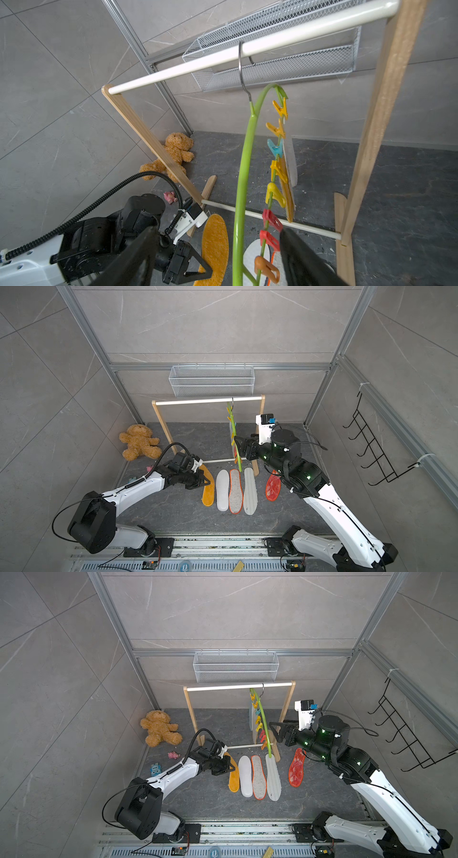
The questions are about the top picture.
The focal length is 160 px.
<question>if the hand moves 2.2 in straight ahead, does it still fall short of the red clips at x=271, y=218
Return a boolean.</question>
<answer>True</answer>
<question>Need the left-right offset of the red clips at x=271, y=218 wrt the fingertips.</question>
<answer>Maybe 74 mm to the right.</answer>
